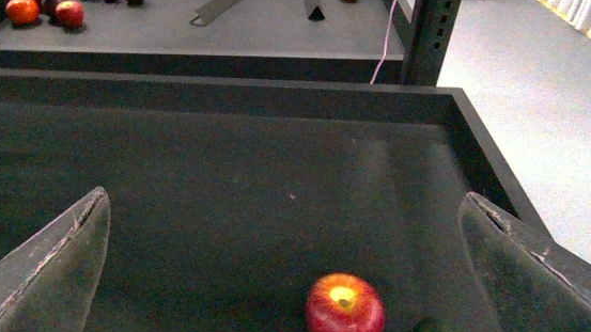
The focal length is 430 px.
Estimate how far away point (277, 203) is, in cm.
63.8
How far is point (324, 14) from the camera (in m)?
1.234
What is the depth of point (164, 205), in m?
0.637
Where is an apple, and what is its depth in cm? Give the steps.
Pixel: (345, 309)
Edge pixels: (307, 316), (384, 316)
Size in the image = 384 - 307 = 77 px
Real size: about 7.9 cm
Depth = focal length * real size / size in the image = 430 * 7.9 / 77 = 44.1 cm
